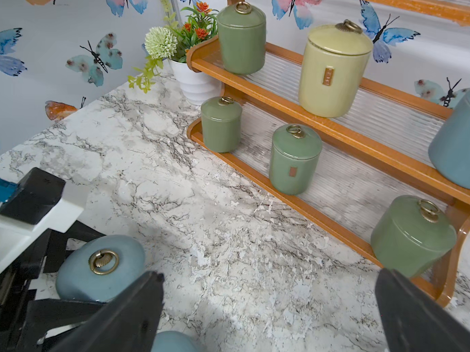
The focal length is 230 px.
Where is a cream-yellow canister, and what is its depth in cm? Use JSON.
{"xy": [338, 47], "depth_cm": 25.4}
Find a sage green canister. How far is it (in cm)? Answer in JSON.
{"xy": [240, 18], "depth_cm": 32.3}
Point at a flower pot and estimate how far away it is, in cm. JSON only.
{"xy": [200, 87], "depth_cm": 50.8}
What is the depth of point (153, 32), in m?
0.452
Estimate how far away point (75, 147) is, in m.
0.478
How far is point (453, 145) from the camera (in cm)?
22.9
